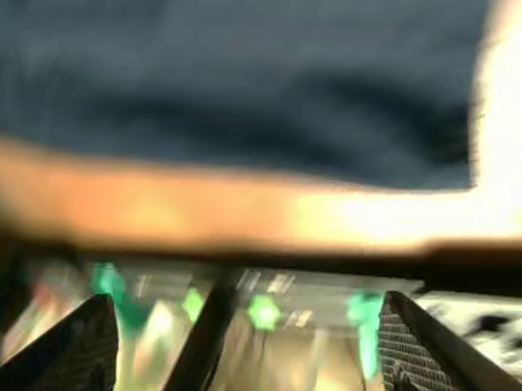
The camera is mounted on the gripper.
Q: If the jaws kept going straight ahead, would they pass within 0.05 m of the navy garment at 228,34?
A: yes
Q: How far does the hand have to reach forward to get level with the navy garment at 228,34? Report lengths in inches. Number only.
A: 6.5
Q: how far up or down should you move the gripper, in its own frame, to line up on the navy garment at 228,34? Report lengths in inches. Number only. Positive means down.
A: -1.2
